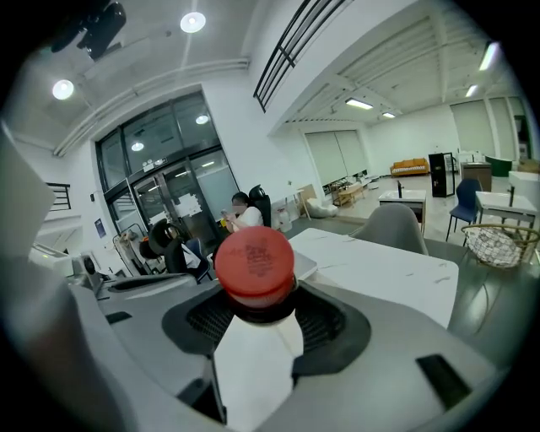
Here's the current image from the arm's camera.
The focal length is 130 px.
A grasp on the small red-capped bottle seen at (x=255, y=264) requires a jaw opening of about five centimetres.
